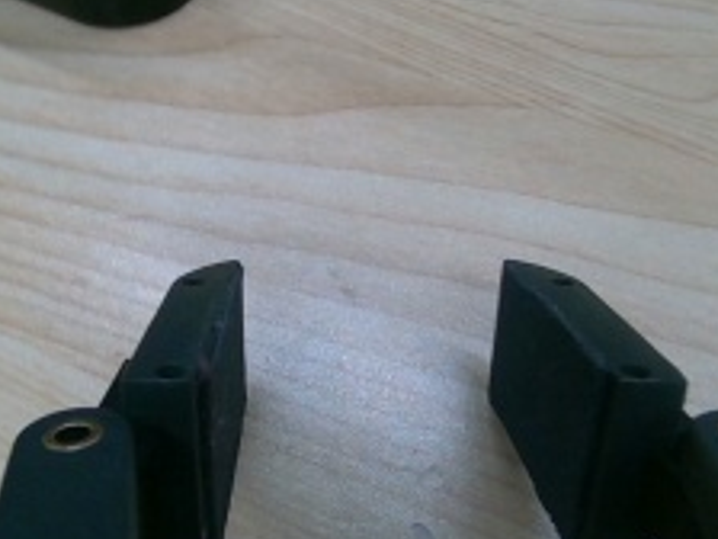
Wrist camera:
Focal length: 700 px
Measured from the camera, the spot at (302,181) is 0.134 m away.
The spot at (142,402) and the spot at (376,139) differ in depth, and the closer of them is the spot at (142,402).
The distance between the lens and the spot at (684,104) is 0.147 m.
